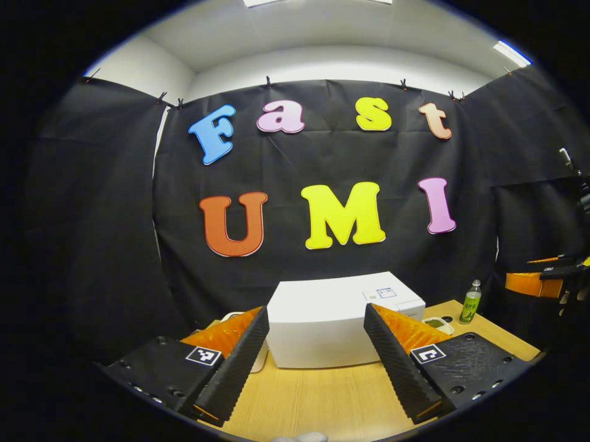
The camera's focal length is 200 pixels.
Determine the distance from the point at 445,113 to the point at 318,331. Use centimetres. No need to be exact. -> About 142cm
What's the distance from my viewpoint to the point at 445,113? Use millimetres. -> About 763mm
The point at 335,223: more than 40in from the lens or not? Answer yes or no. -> No
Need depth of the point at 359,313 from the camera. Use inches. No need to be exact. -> About 15in
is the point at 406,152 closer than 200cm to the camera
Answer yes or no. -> Yes
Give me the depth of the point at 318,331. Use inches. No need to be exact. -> About 16in
